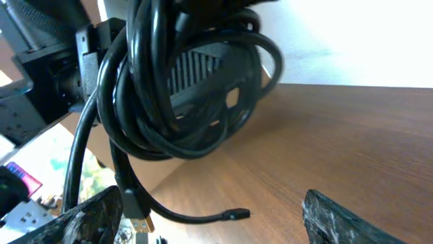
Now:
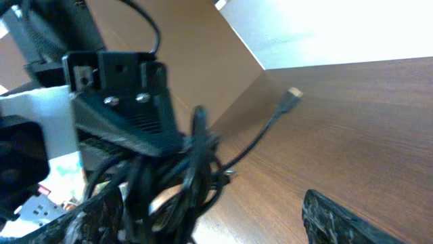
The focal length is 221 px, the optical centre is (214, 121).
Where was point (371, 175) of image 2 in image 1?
[388, 209]
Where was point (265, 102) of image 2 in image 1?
[274, 117]
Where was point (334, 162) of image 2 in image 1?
[346, 190]
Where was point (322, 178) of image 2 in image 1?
hidden
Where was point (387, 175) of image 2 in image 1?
[406, 211]
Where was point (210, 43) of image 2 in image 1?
hidden
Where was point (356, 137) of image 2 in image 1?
[372, 165]
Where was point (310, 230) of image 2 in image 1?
on the gripper
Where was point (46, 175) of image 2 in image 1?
moved
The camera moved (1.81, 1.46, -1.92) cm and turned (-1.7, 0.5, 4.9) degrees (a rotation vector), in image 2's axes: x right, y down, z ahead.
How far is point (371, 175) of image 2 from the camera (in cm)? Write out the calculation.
Match in image 1: (388, 209)
Lens distortion: small
Corrected for the turn = (388, 209) rotated by (1.7, -0.5, -4.9) degrees = (390, 186)
Shift in x = 390 − 371 = 19 px
Pixels from centre = 390 − 214 = 176 px
Depth = (focal length × move right − pixels from centre × move ahead) ÷ shift = (221 × 1.81 − 176 × (-1.92)) ÷ 19 = (400.01 − (-337.92)) ÷ 19 = 737.93 ÷ 19 = 38.8 cm
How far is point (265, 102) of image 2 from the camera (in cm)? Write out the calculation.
Match in image 1: (274, 117)
Lens distortion: small
Corrected for the turn = (274, 117) rotated by (1.7, -0.5, -4.9) degrees = (271, 105)
Shift in x = 271 − 265 = 6 px, too small to triangulate
Estimated depth ≈ 85.7 cm
